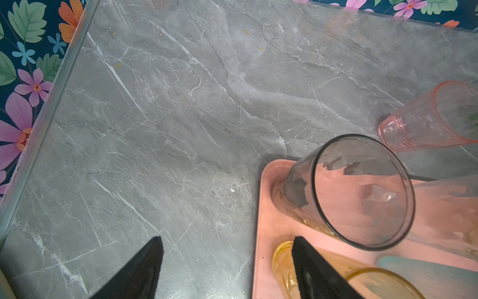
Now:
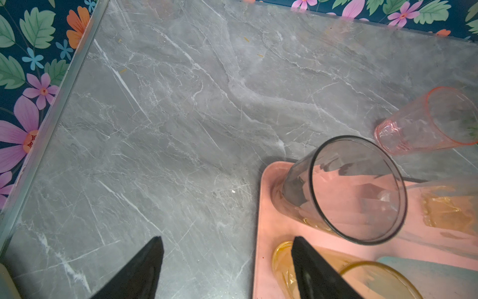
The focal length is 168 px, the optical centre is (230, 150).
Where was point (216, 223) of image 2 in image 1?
[215, 222]
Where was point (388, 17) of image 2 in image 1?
[394, 7]
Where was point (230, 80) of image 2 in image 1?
[229, 75]
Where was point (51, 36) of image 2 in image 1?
[43, 29]
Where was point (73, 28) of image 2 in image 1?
[66, 21]
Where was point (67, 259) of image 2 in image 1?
[63, 260]
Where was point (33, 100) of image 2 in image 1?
[26, 97]
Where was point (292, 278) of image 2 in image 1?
[292, 279]
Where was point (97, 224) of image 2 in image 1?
[93, 225]
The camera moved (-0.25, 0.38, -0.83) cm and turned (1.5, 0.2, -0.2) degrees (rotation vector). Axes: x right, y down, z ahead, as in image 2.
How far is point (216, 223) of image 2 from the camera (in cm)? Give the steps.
Match in image 1: (215, 222)
Lens distortion: small, but non-square pixels can throw off triangulation
Depth ≈ 25.5 cm
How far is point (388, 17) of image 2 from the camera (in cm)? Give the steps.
Match in image 1: (394, 7)
Lens distortion: small, but non-square pixels can throw off triangulation
Depth ≈ 41.8 cm
